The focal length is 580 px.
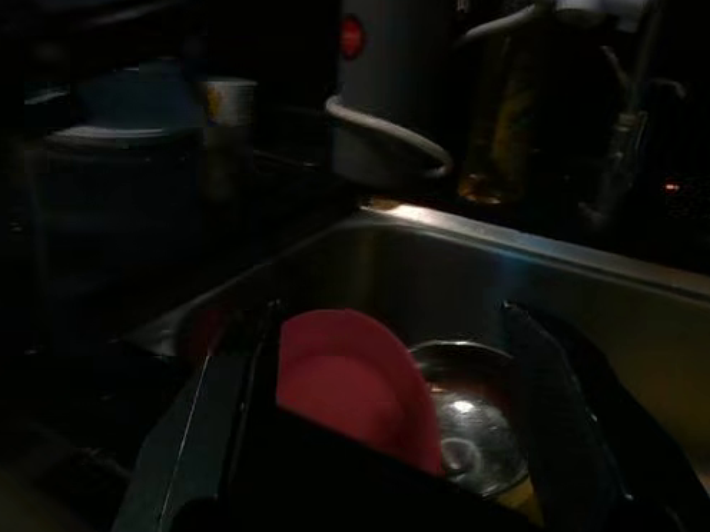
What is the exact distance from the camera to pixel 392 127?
1.962 feet

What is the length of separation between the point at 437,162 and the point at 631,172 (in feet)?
0.672

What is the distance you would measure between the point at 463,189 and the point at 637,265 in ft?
0.634

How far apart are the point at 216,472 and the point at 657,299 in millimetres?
549

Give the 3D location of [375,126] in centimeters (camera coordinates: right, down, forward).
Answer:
(2.2, -14.6, 60.3)

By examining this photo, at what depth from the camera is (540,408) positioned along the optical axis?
0.091 meters

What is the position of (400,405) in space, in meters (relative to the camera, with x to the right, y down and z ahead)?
(0.032, 0.098, 0.419)

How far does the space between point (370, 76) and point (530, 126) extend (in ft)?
0.576

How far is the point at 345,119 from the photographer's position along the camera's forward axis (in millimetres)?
625

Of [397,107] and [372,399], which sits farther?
[397,107]

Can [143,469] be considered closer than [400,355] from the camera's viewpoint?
Yes

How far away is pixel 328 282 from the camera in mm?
596

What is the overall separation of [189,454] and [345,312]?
0.387 m

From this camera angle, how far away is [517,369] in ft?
0.330

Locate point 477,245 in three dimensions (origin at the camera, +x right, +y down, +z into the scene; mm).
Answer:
(123, -22, 590)

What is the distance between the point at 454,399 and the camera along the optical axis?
0.507 meters

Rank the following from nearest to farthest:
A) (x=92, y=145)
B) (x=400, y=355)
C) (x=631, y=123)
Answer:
(x=400, y=355), (x=631, y=123), (x=92, y=145)

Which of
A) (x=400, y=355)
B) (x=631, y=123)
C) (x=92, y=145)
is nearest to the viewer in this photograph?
(x=400, y=355)

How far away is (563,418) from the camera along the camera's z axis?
0.278 feet

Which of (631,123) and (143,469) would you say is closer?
(143,469)

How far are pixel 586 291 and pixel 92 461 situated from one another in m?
0.459

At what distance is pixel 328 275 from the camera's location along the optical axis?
0.596m

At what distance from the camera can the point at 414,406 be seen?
40.2 centimetres
